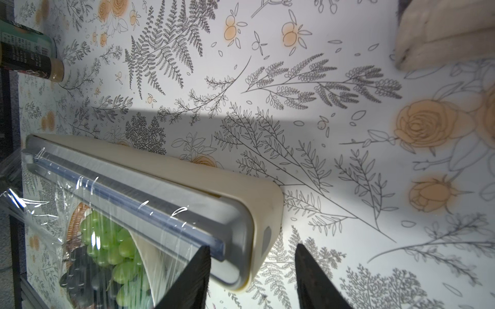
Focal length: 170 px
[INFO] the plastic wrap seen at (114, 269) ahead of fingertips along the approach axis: 5 centimeters
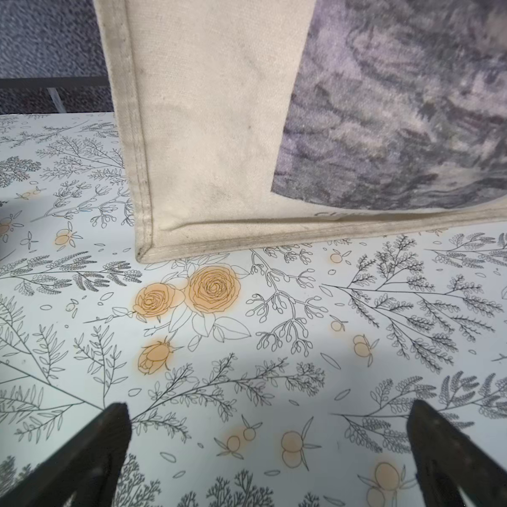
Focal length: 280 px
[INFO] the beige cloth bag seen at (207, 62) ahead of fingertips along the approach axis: 10 centimeters
